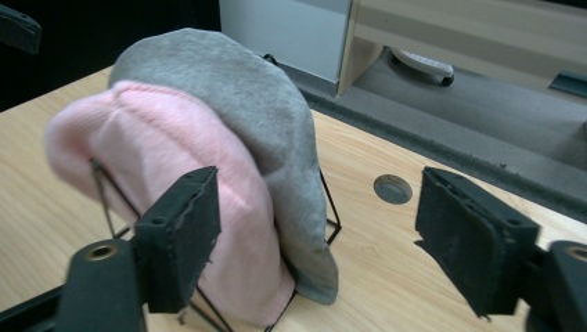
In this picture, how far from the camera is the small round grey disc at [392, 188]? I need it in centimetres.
39.6
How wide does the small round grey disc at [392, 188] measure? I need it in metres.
0.050
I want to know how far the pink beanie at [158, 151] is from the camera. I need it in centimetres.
15.2
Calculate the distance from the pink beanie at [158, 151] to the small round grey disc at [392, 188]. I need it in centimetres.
31.7
